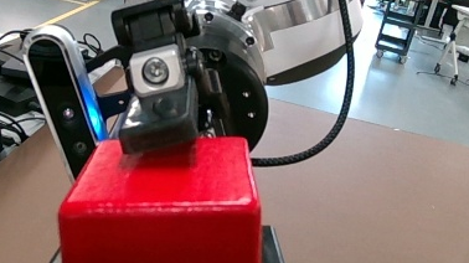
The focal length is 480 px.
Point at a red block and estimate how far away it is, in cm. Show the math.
Location: (161, 226)
Endpoints: (62, 254), (260, 248)
Span in pixels = sqrt((260 - 62)^2 + (254 - 248)^2) = 198 px
Real span ≈ 5.0 cm
Distance = focal length * real span / span in pixels = 480 * 5.0 / 198 = 12.1 cm
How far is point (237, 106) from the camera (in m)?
0.330
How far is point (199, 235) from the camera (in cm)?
12.0
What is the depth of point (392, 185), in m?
1.068
